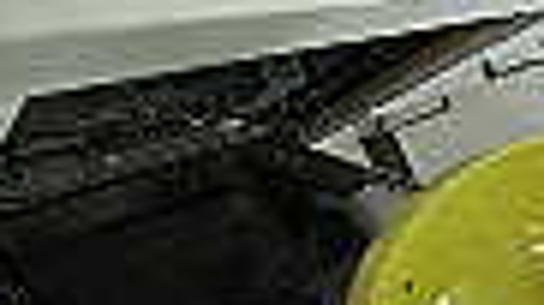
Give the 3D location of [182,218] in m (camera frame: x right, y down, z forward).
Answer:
(-0.131, 0.096, 0.788)

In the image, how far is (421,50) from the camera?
2.441 feet

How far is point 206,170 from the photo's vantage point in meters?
0.857

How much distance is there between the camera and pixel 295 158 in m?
0.885

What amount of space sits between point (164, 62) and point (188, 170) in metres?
0.679

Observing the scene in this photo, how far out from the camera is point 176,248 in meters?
0.732

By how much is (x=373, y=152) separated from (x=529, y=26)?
861 mm

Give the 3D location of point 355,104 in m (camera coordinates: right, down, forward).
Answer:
(0.129, -0.074, 0.846)

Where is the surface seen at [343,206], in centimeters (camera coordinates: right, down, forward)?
(10.0, 7.6, 77.4)

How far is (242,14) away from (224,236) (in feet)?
2.078

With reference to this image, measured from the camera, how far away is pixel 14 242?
0.652m

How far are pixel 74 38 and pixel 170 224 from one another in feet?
2.175

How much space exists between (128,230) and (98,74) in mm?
612

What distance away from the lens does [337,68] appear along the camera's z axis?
852 millimetres

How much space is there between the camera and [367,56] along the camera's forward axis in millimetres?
809

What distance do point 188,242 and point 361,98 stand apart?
33.7 centimetres

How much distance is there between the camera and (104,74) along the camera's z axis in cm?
16.0

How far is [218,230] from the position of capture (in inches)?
31.05
